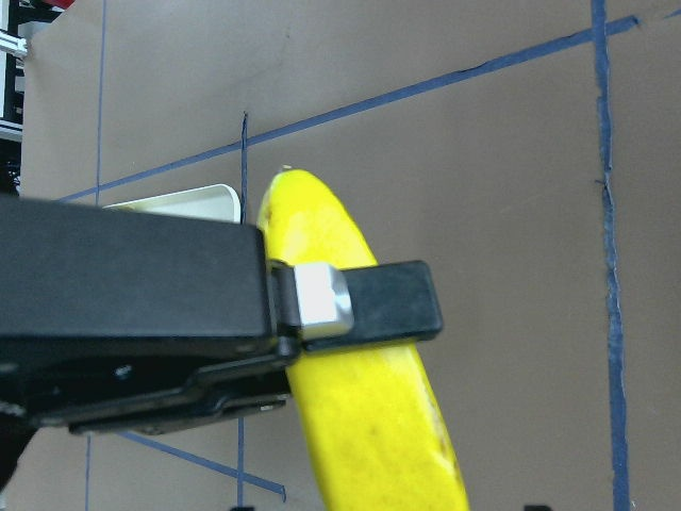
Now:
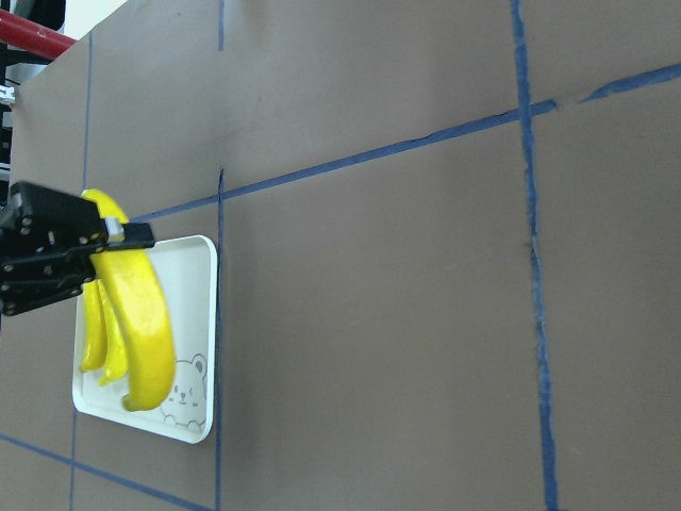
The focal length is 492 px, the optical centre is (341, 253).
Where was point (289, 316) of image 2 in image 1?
hidden
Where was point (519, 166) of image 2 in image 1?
[591, 93]
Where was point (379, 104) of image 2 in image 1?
[425, 33]
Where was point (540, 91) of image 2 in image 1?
[618, 7]
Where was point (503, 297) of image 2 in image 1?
[568, 241]
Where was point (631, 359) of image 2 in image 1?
out of view
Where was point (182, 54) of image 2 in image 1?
out of view
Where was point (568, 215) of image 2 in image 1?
[650, 147]
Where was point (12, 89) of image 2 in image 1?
[24, 41]
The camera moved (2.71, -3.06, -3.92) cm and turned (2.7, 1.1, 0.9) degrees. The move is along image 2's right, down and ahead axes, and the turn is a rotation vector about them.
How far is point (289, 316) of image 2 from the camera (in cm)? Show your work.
In image 1: hidden, so can't triangulate
Depth ≈ 55.6 cm
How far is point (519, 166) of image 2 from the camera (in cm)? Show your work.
In image 1: (591, 93)
Lens distortion: small
Without the rotation = (591, 93) rotated by (-2.7, -1.1, -0.9) degrees = (574, 116)
Parallax in x = 574 − 519 = 55 px
Pixels from centre = 574 − 341 = 233 px
Depth = (focal length × move right − pixels from centre × move ahead) / parallax = (492 × 2.71 − 233 × (-3.92)) / 55 = (1333.32 − (-913.36)) / 55 = 2246.68 / 55 = 40.8 cm
